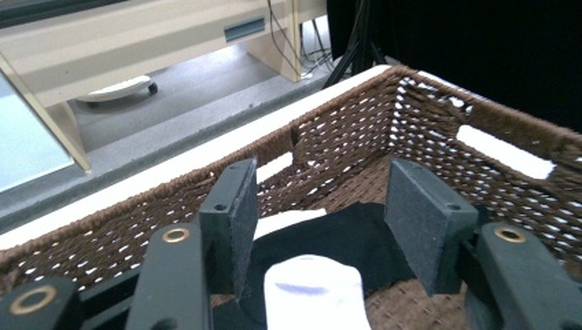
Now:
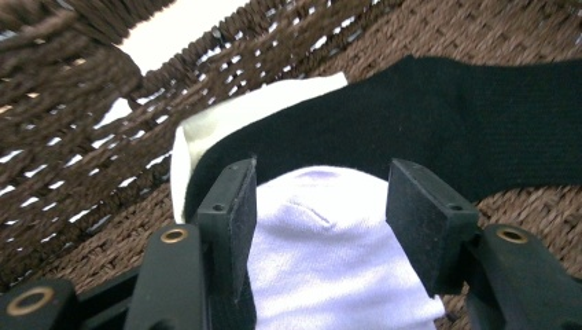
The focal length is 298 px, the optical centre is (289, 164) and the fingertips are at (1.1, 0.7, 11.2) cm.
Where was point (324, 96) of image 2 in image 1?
[313, 219]
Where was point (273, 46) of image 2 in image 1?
[288, 192]
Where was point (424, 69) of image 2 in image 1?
[367, 209]
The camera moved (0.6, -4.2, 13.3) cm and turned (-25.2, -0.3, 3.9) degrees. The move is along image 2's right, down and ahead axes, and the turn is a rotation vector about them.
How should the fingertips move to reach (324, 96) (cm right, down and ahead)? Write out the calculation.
Match in image 1: (313, 219)
Lens distortion: small
Without the rotation = (313, 219) rotated by (25.2, 0.3, -3.9) degrees = (314, 84)
Shift in y = 84 - 96 = -12 px
Pixels from centre = 84 - 164 = -80 px
Depth = (focal length · move down - pixels from centre · move ahead) / shift = (298 · (-4.2) - (-80) · 13.3) / (-12) = (-1251.6 - (-1064)) / (-12) = -187.6 / (-12) = 15.6 cm
Right of the camera = (x - centre x) · depth / focal length = (324 - 289) · 15.6 / 298 = 1.8 cm
Down from the camera = (y - centre y) · depth / focal length = (96 - 164) · 15.6 / 298 = -3.6 cm
Offset = (right, down, depth) - fingertips = (1.8, -3.6, 15.6) - (1.1, 0.7, 11.2) = (0.7, -4.3, 4.4) cm
Would the fingertips close on that exact spot? no
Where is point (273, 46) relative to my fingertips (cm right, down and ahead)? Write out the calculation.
Match in image 1: (288, 192)
Lens distortion: small, but the shift is too small to rely on once the turn is undone
Estimated depth ≈ 16.0 cm
Right of the camera = (x - centre x) · depth / focal length = (273 - 289) · 16.0 / 298 = -0.9 cm
Down from the camera = (y - centre y) · depth / focal length = (46 - 164) · 16.0 / 298 = -6.3 cm
Offset = (right, down, depth) - fingertips = (-0.9, -6.3, 16.0) - (1.1, 0.7, 11.2) = (-2.0, -7.0, 4.8) cm
Would the fingertips close on that exact spot? no
